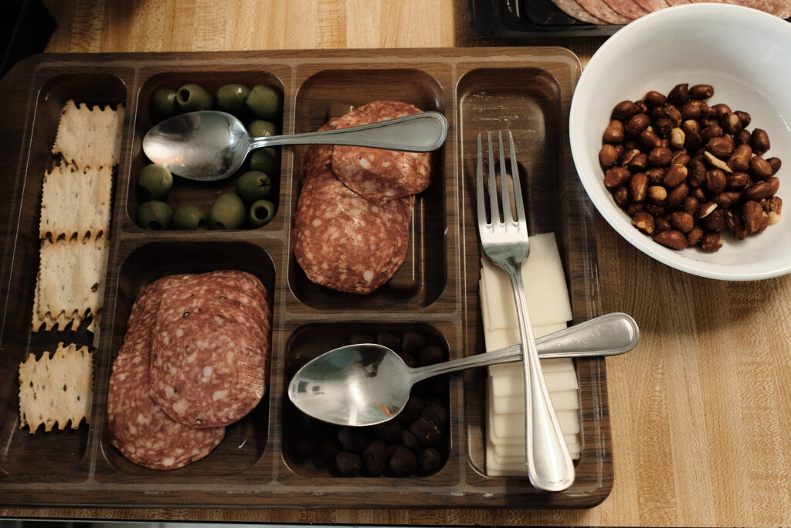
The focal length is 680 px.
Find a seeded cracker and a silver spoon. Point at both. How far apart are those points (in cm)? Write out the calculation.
Seeded cracker: pixel (69, 281), depth ≈ 40.0 cm
Silver spoon: pixel (391, 379), depth ≈ 36.6 cm
Offset in the image plane ≈ 19.8 cm
Depth offset = 40.0 - 36.6 = 3.4 cm
Straight-line distance = √(offset in the image plane² + depth offset²) = √(19.8² + 3.4²) = 20.1 cm
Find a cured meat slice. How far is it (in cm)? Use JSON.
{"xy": [140, 407], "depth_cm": 37.2}
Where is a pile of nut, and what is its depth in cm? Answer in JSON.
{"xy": [689, 169], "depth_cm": 37.0}
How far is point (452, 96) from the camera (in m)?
0.403
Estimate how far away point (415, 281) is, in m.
0.410
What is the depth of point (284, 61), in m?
0.407
